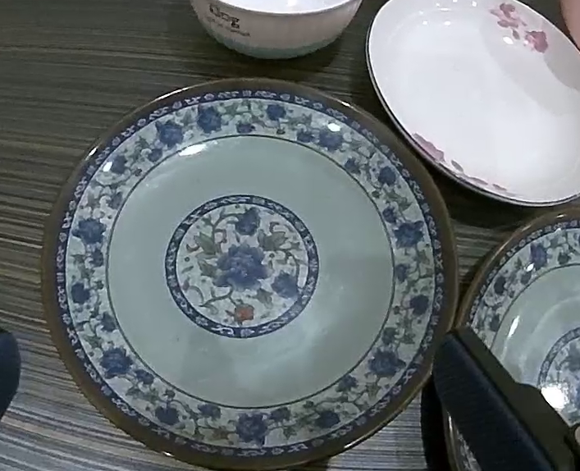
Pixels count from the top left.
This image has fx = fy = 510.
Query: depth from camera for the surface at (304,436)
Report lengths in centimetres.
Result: roughly 20.0 cm
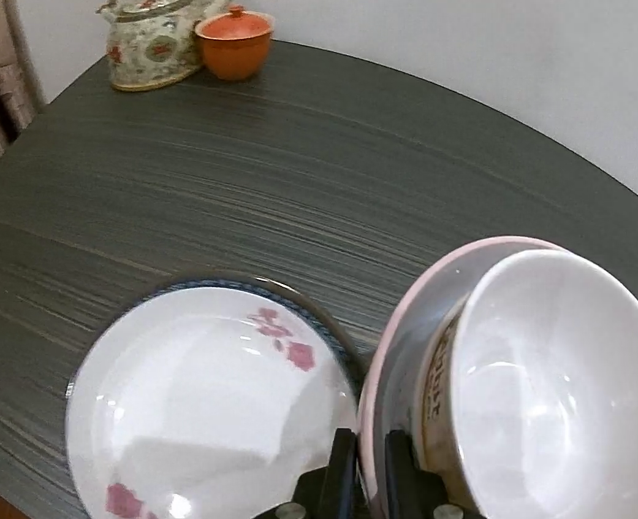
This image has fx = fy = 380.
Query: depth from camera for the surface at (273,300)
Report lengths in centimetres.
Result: roughly 21.7 cm
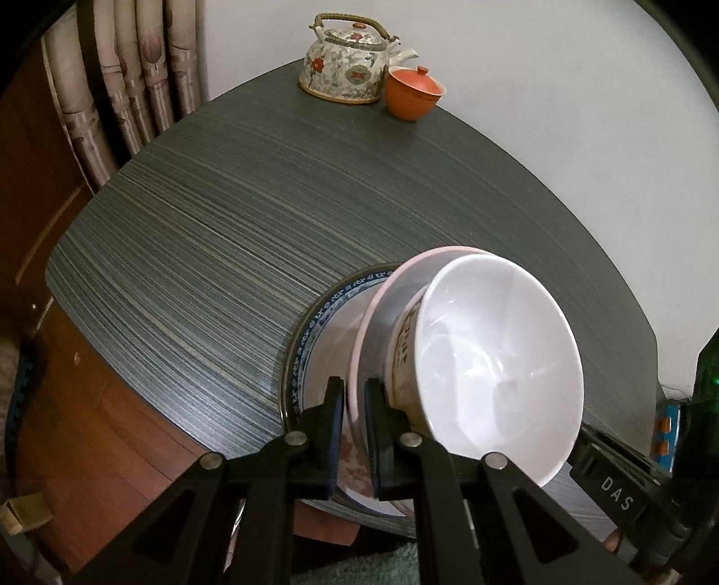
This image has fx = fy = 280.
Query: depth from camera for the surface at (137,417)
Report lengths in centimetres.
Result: roughly 59.7 cm
